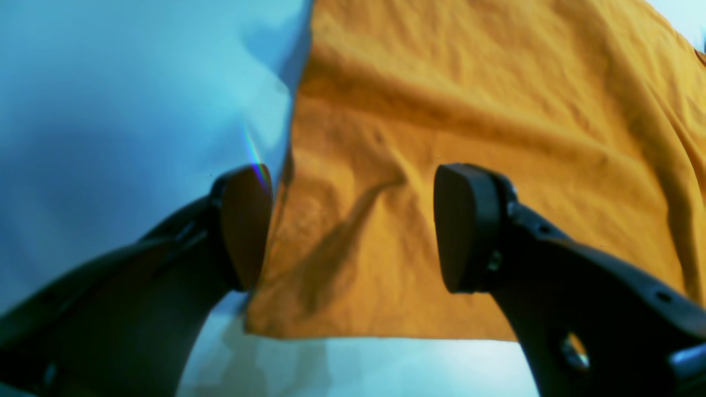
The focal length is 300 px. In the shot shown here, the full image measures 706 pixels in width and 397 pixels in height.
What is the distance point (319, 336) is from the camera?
0.159 meters

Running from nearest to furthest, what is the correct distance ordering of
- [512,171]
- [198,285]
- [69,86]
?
[198,285] → [69,86] → [512,171]

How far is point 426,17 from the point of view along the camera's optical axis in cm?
20.2

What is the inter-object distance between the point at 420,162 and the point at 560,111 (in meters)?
0.124

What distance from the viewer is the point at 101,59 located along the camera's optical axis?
0.145 metres

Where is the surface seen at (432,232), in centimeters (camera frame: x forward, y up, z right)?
(18.2, -1.9, 4.5)

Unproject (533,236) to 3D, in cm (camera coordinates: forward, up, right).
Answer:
(7.0, -0.8, 4.1)

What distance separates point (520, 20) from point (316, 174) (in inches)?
7.65

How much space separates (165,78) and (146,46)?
0.018 meters

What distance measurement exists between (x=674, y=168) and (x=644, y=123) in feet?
0.142

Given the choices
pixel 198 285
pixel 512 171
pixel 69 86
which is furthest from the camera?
pixel 512 171

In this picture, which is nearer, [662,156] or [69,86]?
[69,86]

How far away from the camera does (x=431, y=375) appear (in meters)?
0.176

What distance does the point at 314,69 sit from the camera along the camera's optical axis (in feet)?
0.572

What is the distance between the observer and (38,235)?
0.133 metres

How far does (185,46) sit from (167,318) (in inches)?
5.85

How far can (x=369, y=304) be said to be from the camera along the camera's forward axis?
0.546 feet

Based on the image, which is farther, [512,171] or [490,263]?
[512,171]

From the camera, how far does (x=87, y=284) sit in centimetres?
5.1

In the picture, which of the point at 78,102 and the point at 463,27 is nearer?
the point at 78,102

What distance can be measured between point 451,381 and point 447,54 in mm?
210

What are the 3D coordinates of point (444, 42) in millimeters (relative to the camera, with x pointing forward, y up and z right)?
(205, 109, 59)

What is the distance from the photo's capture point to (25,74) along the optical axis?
0.136m
